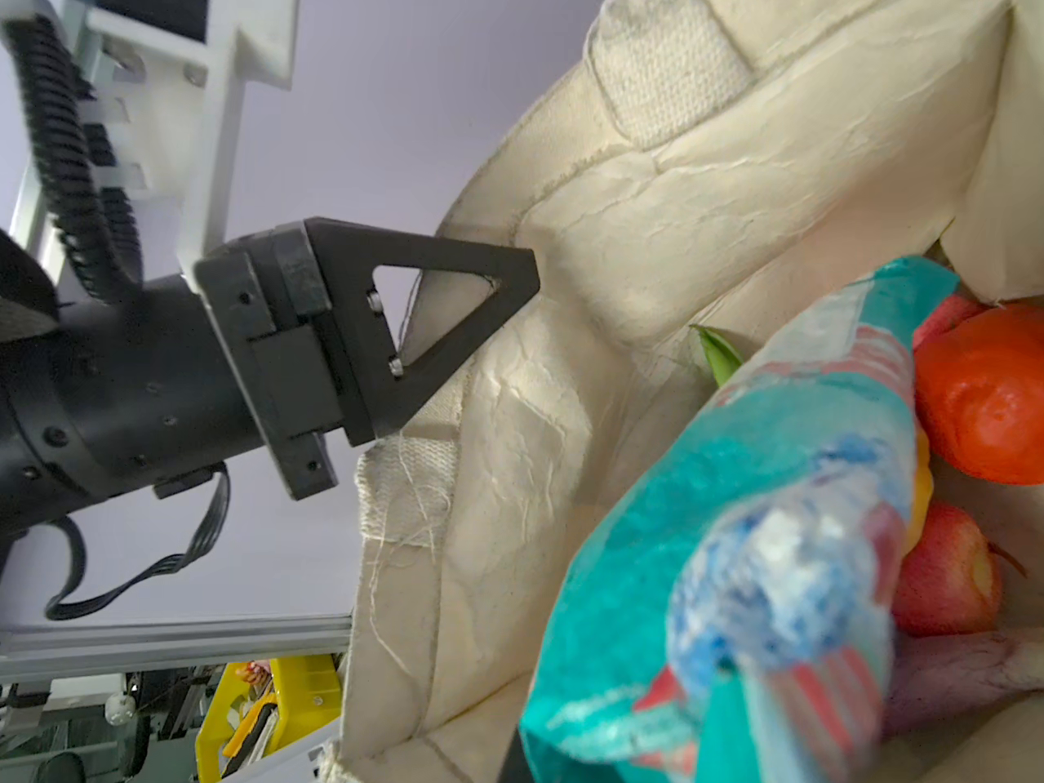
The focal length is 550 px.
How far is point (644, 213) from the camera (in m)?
0.201
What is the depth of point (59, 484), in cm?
15.3
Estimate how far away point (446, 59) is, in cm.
45.9
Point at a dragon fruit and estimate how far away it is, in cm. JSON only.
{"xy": [989, 661], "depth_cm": 22.4}
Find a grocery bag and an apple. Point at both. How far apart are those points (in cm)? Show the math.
Grocery bag: at (607, 381), depth ≈ 26.2 cm
Apple: at (945, 581), depth ≈ 24.5 cm
Offset in the image plane ≈ 17.1 cm
Depth offset = 26.2 − 24.5 = 1.7 cm
Total distance = √(offset in the image plane² + depth offset²) = √(17.1² + 1.7²) = 17.2 cm
